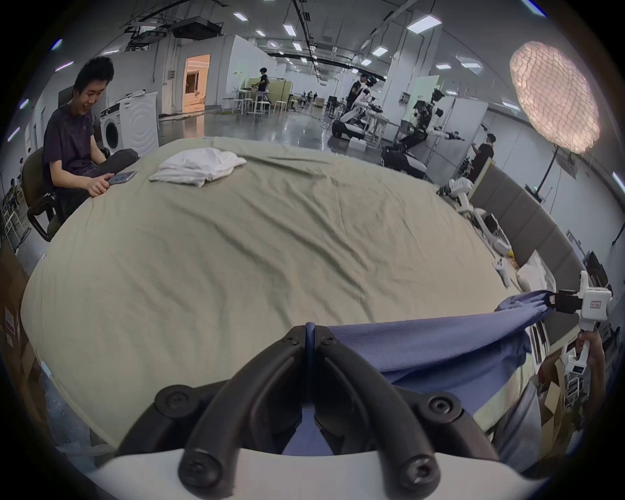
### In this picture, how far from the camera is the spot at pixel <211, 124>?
The camera is 2.959 metres from the spot at pixel <211, 124>.

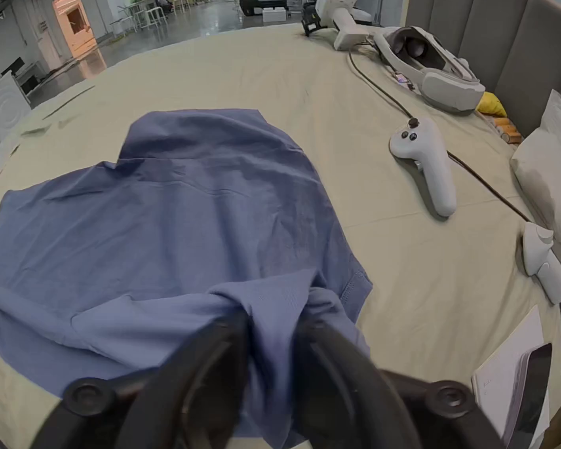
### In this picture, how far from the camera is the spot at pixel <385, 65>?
The camera is 0.377 metres from the spot at pixel <385, 65>.

